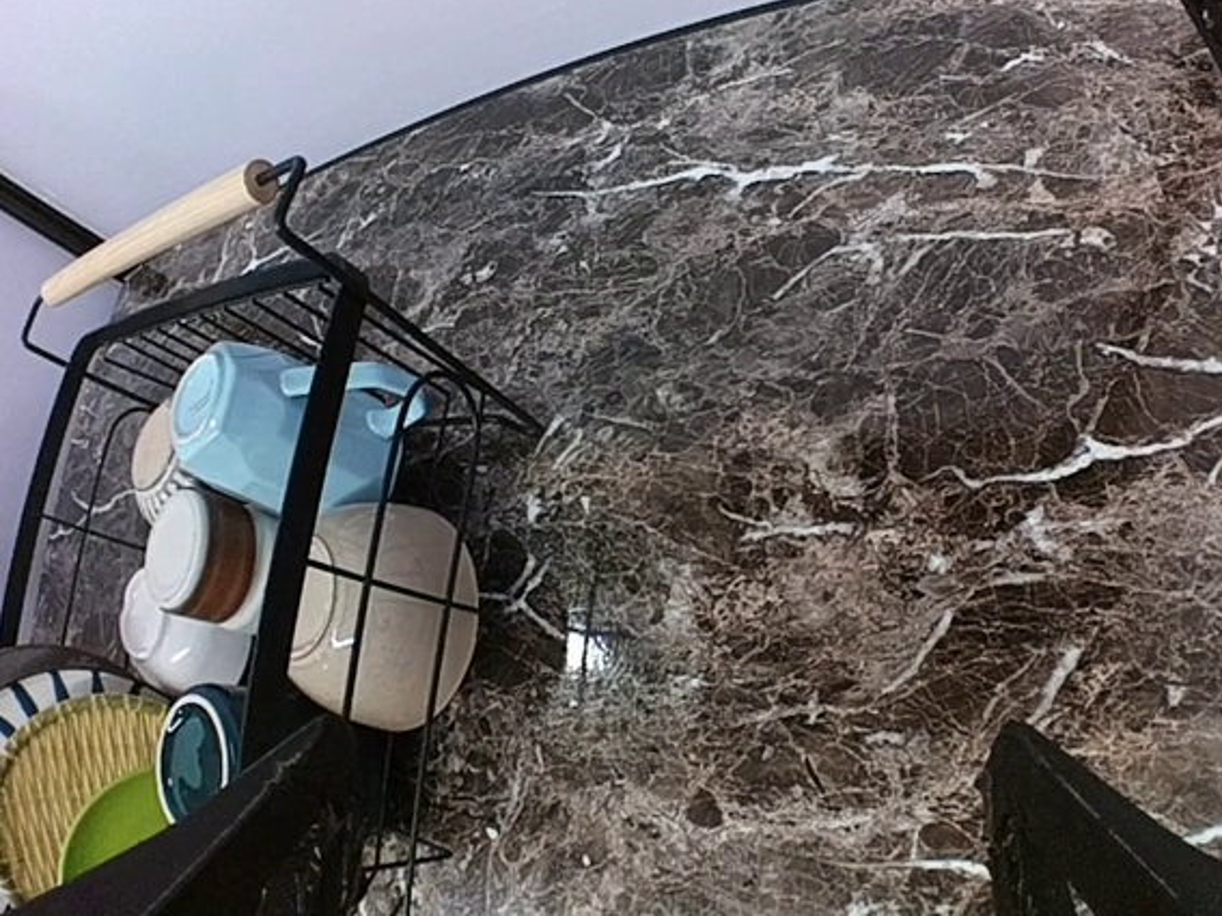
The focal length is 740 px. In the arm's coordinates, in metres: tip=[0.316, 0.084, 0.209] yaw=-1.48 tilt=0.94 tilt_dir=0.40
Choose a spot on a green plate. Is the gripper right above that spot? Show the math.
Green plate: at (121, 817)
Where the gripper would land: (878, 732)
Error right in the image: about -0.348 m
Error up in the image: about -0.074 m
Image right, in the arm's axes = (cos(yaw), sin(yaw)) = (cos(-1.48), sin(-1.48)) = (0.091, -0.996)
Image up, in the arm's axes = (-sin(yaw), cos(yaw)) = (0.996, 0.091)
Move = error right * image right + error up * image up = -0.348 * (0.091, -0.996) + (-0.074) * (0.996, 0.091) = (-0.105, 0.340) m
Goal = tip + move = (0.316, 0.084) + (-0.105, 0.340) = (0.211, 0.424) m
Distance to move = sqrt((-0.105)^2 + 0.340^2) = 0.356 m
Lined up (within 0.02 m)? 0.356 >= 0.02, so no
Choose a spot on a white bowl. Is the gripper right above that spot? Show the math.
White bowl: at (179, 656)
Where the gripper would land: (878, 732)
Error right in the image: about -0.375 m
Error up in the image: about 0.021 m
Image right, in the arm's axes = (cos(yaw), sin(yaw)) = (cos(-1.48), sin(-1.48)) = (0.091, -0.996)
Image up, in the arm's axes = (-sin(yaw), cos(yaw)) = (0.996, 0.091)
Move = error right * image right + error up * image up = -0.375 * (0.091, -0.996) + 0.021 * (0.996, 0.091) = (-0.013, 0.375) m
Goal = tip + move = (0.316, 0.084) + (-0.013, 0.375) = (0.303, 0.459) m
Distance to move = sqrt((-0.013)^2 + 0.375^2) = 0.375 m
Lined up (within 0.02 m)? 0.375 >= 0.02, so no
